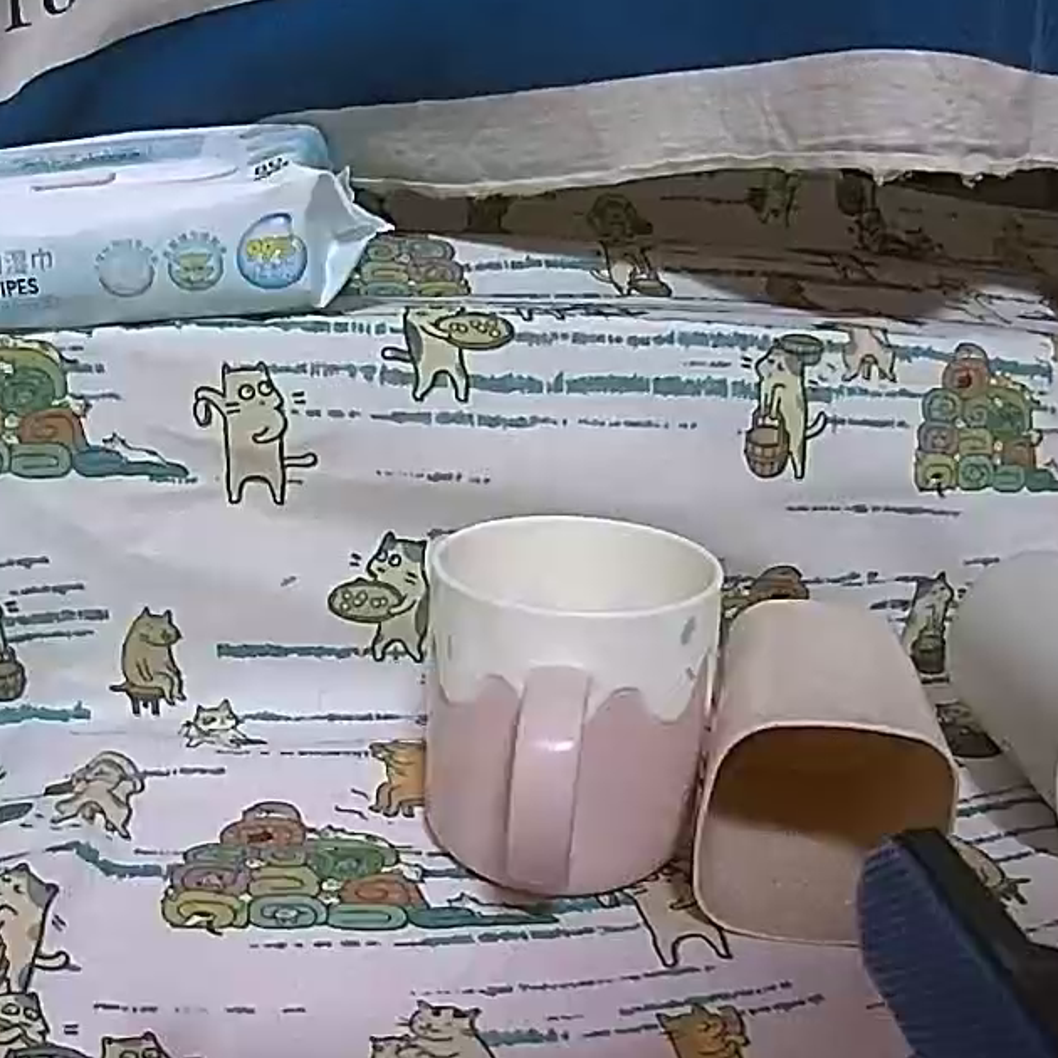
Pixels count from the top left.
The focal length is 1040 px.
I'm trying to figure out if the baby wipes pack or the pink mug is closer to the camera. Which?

The pink mug.

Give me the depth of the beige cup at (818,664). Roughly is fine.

28 centimeters.

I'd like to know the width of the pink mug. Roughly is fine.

7 centimeters.

